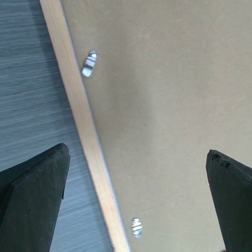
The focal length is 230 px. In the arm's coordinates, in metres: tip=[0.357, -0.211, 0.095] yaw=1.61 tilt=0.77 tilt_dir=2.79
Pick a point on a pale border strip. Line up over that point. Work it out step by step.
Pale border strip: at (77, 100)
Spot straight below the gripper: (110, 131)
Gap right in the image ≈ -0.031 m
Gap up in the image ≈ 0.032 m
Image right, in the arm's axes = (cos(yaw), sin(yaw)) = (cos(1.61), sin(1.61)) = (-0.039, 0.999)
Image up, in the arm's axes = (-sin(yaw), cos(yaw)) = (-0.999, -0.039)
Move = gap right × image right + gap up × image up = -0.031 × (-0.039, 0.999) + 0.032 × (-0.999, -0.039) = (-0.031, -0.032) m
Target = tip + move = (0.357, -0.211) + (-0.031, -0.032) = (0.326, -0.243) m
Length of the move = √((-0.031)² + (-0.032)²) = 0.045 m
Lined up before the move (within 0.02 m)? 0.045 ≥ 0.02, so no
